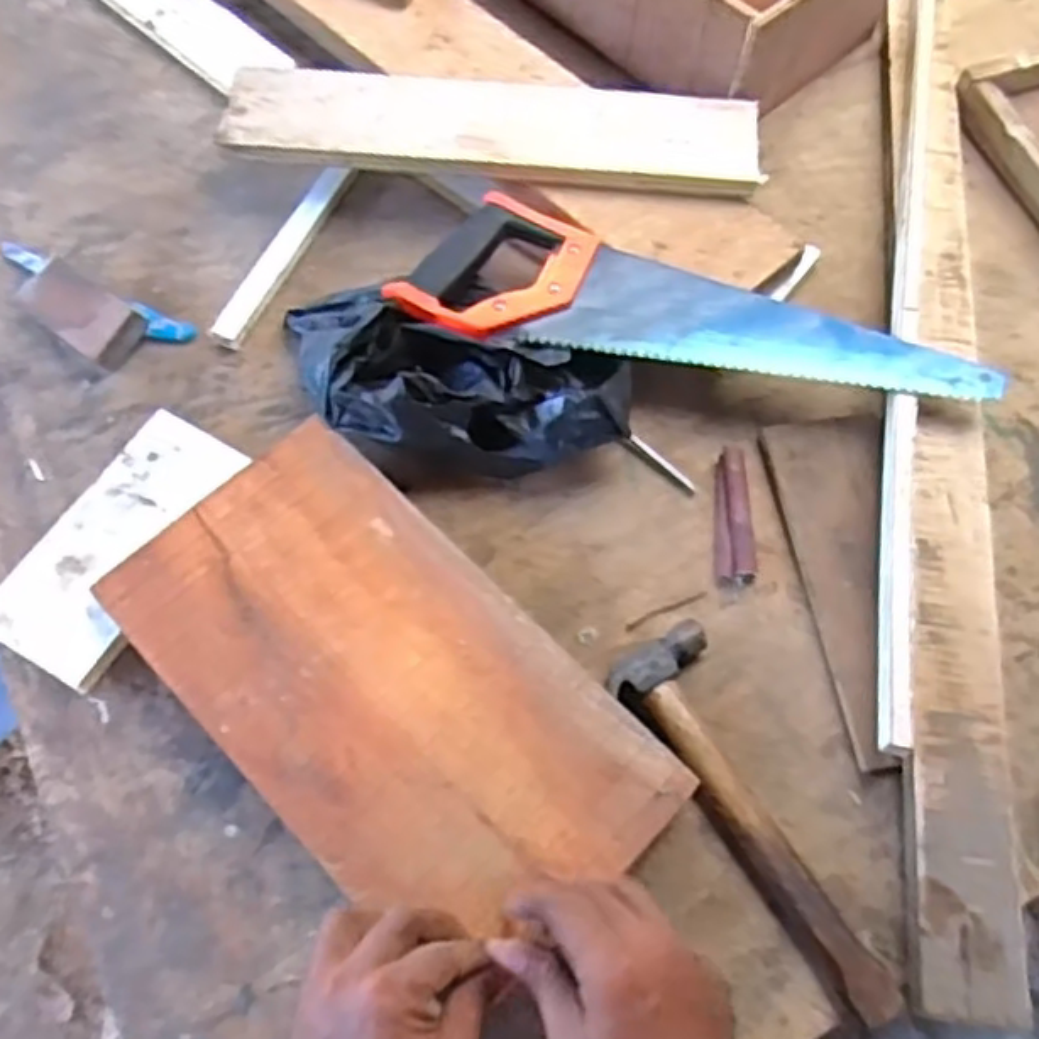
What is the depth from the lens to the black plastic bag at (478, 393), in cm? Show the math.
Edge pixels: (283, 326), (629, 430)
True span parallel to the image plane ≈ 26.1 cm
Span in pixels = √((629 − 283)² + (430 − 326)²) = 361 px
Focal length ≈ 1000 px
Depth = focal length × true span / span in pixels = 1000 × 26.1 / 361 = 72.3 cm
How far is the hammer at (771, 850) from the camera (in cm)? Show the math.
Edge pixels: (650, 639), (864, 1028)
True span parallel to the image plane ≈ 27.4 cm
Span in pixels = √((864 − 650)² + (1028 − 639)²) = 444 px
Depth = focal length × true span / span in pixels = 1000 × 27.4 / 444 = 61.7 cm
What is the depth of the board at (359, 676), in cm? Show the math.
Edge pixels: (226, 483), (618, 875)
True span parallel to the image plane ≈ 34.2 cm
Span in pixels = √((618 − 226)² + (875 − 483)²) = 554 px
Depth = focal length × true span / span in pixels = 1000 × 34.2 / 554 = 61.7 cm
